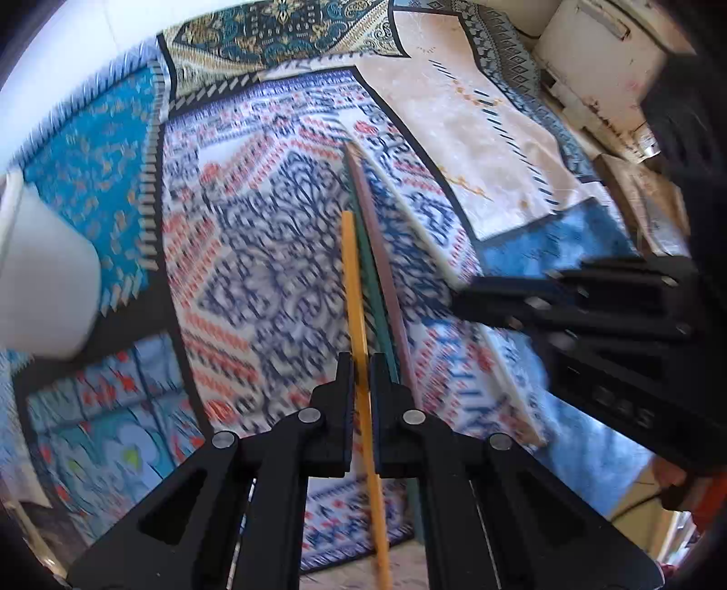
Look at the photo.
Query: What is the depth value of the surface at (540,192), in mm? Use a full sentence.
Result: The distance from the camera to the surface at (540,192) is 177 mm.
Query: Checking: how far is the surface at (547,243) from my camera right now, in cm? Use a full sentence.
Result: The estimated depth of the surface at (547,243) from the camera is 16.3 cm.
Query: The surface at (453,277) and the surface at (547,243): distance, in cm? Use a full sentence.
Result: The distance from the surface at (453,277) to the surface at (547,243) is 8.9 cm.
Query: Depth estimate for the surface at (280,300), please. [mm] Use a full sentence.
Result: The estimated depth of the surface at (280,300) from the camera is 129 mm.
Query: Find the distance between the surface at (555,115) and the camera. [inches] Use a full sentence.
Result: In this image, the depth of the surface at (555,115) is roughly 9.2 in.
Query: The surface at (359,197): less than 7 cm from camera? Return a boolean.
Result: False
